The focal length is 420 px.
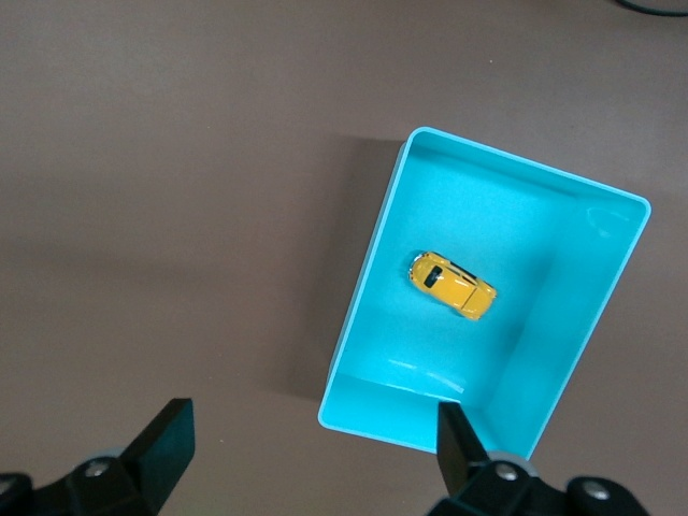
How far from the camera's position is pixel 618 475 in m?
0.59

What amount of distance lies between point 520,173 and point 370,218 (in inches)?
6.72

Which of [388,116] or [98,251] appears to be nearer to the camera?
[388,116]

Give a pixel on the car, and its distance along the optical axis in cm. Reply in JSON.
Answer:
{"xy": [452, 284], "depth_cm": 47.1}

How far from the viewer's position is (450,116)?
1.510 feet

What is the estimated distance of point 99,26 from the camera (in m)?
0.43

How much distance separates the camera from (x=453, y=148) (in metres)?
0.42

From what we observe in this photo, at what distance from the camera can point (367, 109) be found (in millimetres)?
457

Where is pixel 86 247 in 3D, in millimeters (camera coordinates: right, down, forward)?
(-310, -14, 492)

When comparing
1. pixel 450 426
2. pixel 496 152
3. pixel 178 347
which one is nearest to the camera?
pixel 450 426

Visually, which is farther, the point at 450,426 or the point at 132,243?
the point at 132,243

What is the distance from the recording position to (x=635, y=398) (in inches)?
22.06

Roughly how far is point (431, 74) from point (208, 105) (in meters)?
0.25

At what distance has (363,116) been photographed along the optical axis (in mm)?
459

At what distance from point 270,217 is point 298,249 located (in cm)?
5.0

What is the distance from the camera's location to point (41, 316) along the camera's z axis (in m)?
0.51

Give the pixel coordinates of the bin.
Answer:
[362, 311]

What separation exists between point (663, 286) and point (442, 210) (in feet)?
0.99

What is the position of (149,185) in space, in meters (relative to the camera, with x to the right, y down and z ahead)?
(-0.225, -0.085, 0.474)
